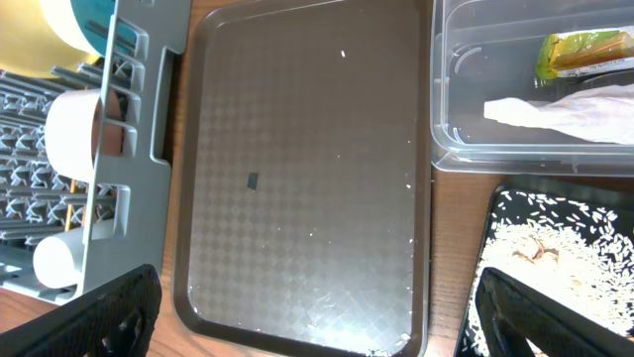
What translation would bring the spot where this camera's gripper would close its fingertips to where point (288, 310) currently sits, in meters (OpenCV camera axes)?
(-0.027, 0.111, 0.255)

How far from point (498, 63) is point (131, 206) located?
42.2 cm

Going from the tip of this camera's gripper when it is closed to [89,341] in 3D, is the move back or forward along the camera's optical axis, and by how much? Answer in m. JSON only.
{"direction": "back", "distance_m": 0.027}

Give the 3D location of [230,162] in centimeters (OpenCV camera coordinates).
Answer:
(-10.3, -1.8, 39.5)

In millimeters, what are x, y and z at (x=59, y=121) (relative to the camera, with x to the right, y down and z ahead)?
(-270, -59, 338)

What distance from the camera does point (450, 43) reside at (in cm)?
31.2

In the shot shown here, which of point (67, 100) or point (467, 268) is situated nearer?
point (467, 268)

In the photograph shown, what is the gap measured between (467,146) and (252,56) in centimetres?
27.0

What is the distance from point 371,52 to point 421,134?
0.105 meters

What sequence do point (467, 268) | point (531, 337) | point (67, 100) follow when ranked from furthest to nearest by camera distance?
1. point (67, 100)
2. point (467, 268)
3. point (531, 337)

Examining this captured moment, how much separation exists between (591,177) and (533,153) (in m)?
0.050

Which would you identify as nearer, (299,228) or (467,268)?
(467,268)

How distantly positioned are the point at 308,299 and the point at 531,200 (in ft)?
0.768

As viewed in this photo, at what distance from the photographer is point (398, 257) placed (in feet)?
1.033

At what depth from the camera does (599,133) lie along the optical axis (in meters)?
0.250

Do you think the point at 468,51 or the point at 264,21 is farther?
the point at 264,21

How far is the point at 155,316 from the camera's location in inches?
3.77

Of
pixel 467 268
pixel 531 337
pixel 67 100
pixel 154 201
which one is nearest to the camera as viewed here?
pixel 531 337

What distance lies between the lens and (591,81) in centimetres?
25.3

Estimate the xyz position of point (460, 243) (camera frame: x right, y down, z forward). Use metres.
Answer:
(0.136, 0.062, 0.298)

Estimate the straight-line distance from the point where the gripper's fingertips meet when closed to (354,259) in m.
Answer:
0.244

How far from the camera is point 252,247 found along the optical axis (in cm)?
37.4

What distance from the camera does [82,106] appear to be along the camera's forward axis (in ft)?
1.104

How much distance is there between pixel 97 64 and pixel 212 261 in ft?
1.046

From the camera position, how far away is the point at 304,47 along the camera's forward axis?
373 mm

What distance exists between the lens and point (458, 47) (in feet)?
1.018

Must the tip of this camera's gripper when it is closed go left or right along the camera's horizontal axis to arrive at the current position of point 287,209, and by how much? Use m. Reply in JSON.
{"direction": "left", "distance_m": 0.029}
